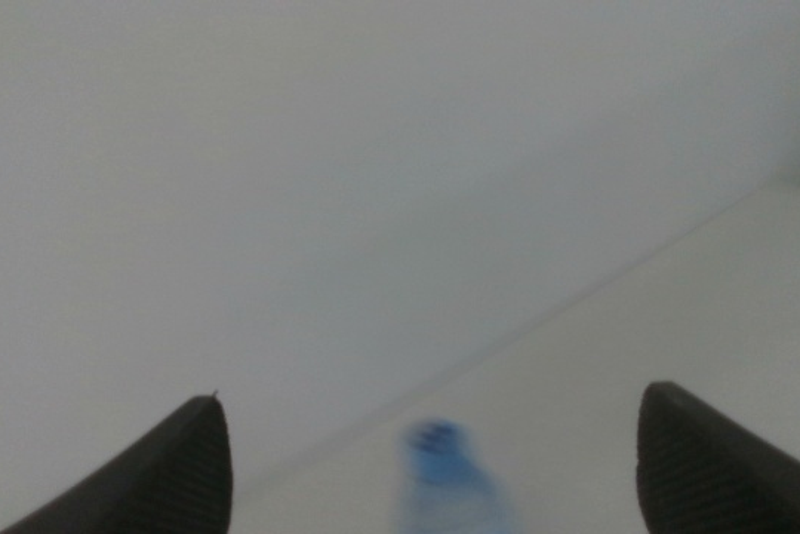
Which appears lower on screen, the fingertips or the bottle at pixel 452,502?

The bottle at pixel 452,502

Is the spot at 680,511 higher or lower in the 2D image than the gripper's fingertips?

Lower

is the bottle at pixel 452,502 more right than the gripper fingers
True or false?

True

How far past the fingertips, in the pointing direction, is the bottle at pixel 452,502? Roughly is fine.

18 cm

